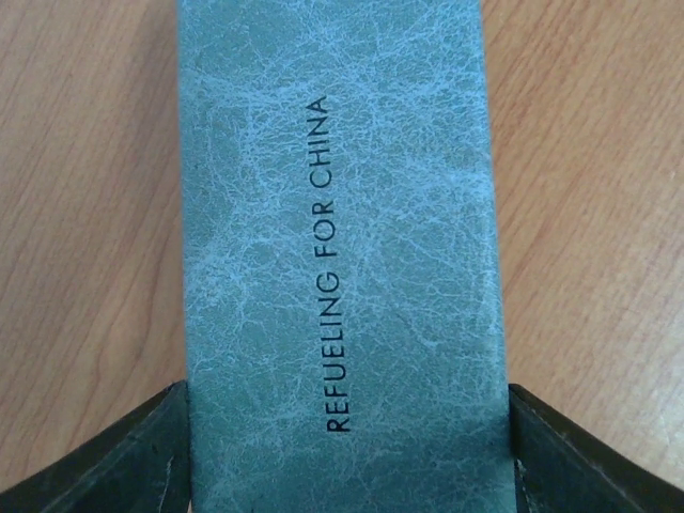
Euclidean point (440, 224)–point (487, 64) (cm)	6.0
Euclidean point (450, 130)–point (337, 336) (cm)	4.7
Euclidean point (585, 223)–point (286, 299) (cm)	7.9
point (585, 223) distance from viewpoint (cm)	10.8
